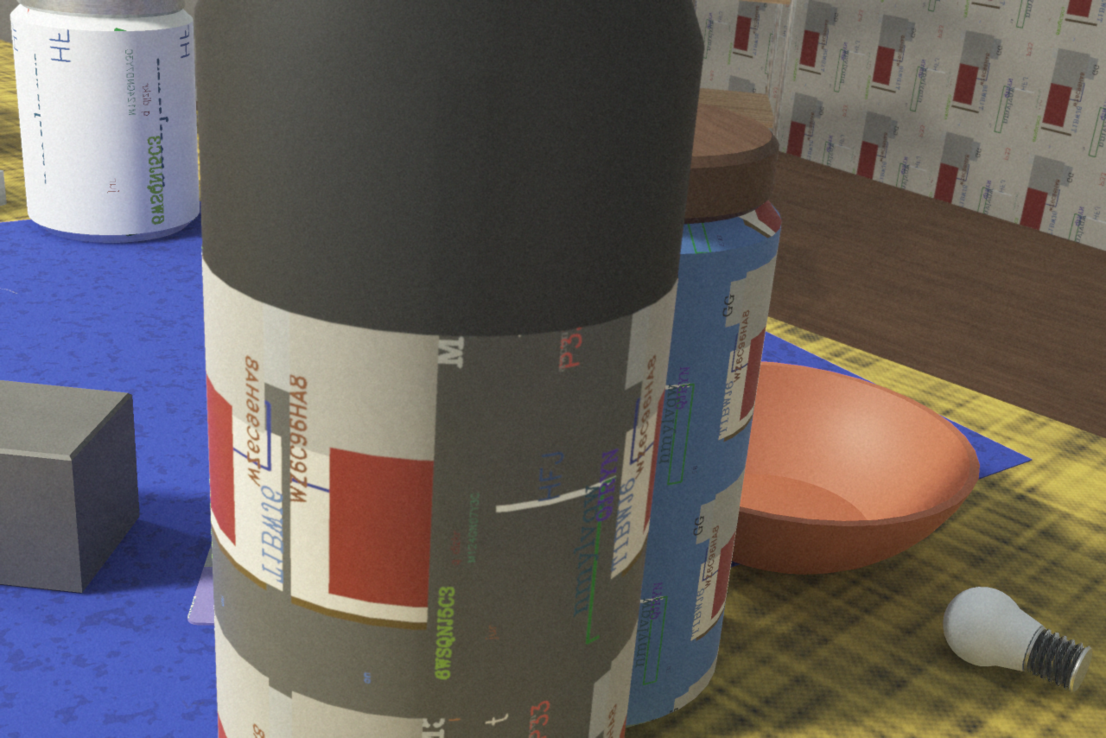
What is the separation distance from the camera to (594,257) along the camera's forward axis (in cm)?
17.9

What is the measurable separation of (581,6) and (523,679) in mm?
102

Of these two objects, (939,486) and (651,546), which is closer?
(651,546)

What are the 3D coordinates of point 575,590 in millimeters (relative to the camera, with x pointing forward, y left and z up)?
(202, -4, -34)

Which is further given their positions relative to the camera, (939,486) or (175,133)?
(175,133)

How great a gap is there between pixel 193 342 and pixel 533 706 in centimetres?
37.8

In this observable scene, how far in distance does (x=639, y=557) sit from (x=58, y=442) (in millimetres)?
210

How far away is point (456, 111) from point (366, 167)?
0.014m

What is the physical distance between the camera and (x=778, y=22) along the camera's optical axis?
95.23 inches

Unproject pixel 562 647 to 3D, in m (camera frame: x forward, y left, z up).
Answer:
(0.205, -0.002, -0.044)

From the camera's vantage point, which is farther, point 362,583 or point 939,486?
point 939,486

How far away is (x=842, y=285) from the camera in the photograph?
2782 millimetres

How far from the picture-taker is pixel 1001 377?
2.365 metres

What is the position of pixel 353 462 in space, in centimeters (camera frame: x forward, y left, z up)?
(18.4, 2.8, -1.3)

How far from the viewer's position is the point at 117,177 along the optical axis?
0.640m

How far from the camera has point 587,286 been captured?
0.592 ft

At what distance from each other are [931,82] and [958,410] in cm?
313.8

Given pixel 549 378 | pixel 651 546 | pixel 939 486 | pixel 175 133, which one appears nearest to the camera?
pixel 549 378

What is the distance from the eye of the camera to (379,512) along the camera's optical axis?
0.187 m

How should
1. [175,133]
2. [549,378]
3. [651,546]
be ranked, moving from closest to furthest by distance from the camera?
[549,378] < [651,546] < [175,133]

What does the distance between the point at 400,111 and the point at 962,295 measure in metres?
2.770

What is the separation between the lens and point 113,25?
61.4cm

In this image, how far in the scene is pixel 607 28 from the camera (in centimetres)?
16.9
